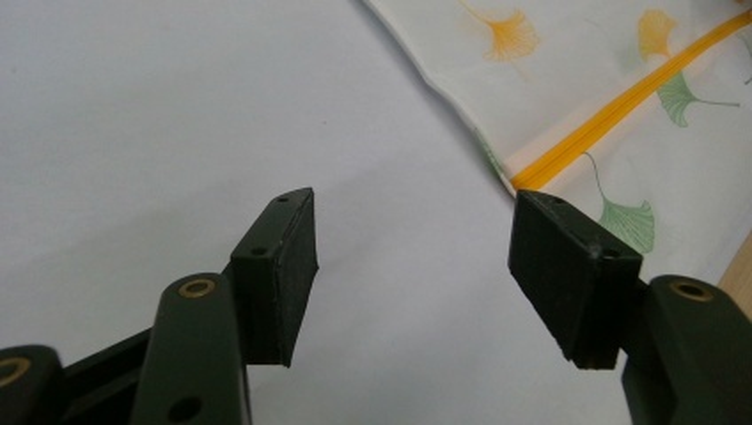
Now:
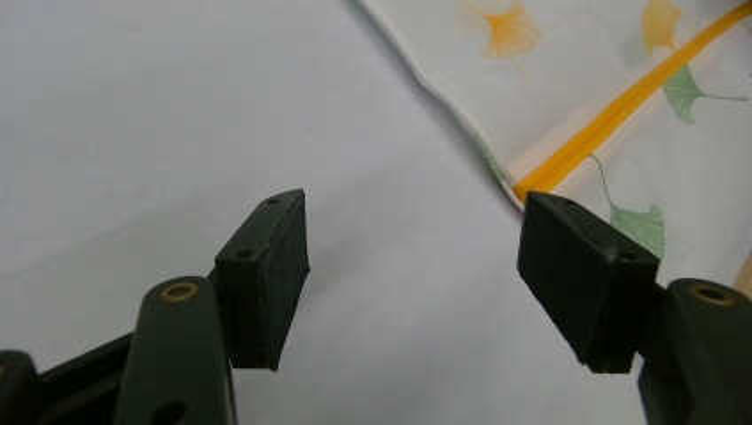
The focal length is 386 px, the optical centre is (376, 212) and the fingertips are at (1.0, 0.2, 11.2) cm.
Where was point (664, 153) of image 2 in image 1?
[656, 153]
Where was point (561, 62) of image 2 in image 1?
[559, 66]
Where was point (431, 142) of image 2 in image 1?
[435, 137]
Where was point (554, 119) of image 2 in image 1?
[551, 118]
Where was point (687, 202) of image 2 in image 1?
[678, 199]
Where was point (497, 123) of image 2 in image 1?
[498, 120]
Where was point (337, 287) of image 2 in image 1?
[342, 284]
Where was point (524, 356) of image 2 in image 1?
[516, 349]
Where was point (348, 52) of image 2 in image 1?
[358, 53]
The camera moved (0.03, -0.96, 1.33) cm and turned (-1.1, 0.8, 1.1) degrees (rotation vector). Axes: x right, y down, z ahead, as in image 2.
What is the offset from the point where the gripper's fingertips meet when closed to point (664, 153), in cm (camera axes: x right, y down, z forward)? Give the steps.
In image 1: (656, 153)
Lens distortion: small
Corrected for the turn = (656, 153) rotated by (1.1, -0.8, -1.1) degrees = (648, 141)
Disparity in x = 648 − 664 = -16 px
Pixels from centre = 648 − 376 = 272 px
Depth = (focal length × move right − pixels from centre × move ahead) / disparity = (386 × 0.03 − 272 × 1.33) / (-16) = (11.58 − 361.76) / (-16) = -350.18 / (-16) = 21.9 cm
Right of the camera ≈ 16.5 cm
Down from the camera ≈ -3.4 cm
Offset = (right, down, depth) − fingertips = (16.5, -3.4, 21.9) − (1.0, 0.2, 11.2) = (15.5, -3.6, 10.7) cm
Would the fingertips close on that exact spot? no
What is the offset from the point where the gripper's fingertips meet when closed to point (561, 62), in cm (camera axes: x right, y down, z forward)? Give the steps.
In image 1: (559, 66)
Lens distortion: small
Corrected for the turn = (559, 66) rotated by (1.1, -0.8, -1.1) degrees = (551, 55)
Disparity in x = 551 − 561 = -10 px
Pixels from centre = 551 − 376 = 175 px
Depth = (focal length × move right − pixels from centre × move ahead) / disparity = (386 × 0.03 − 175 × 1.33) / (-10) = (11.58 − 232.75) / (-10) = -221.17 / (-10) = 22.1 cm
Right of the camera ≈ 10.7 cm
Down from the camera ≈ -8.7 cm
Offset = (right, down, depth) − fingertips = (10.7, -8.7, 22.1) − (1.0, 0.2, 11.2) = (9.7, -8.9, 10.9) cm
Would the fingertips close on that exact spot? no
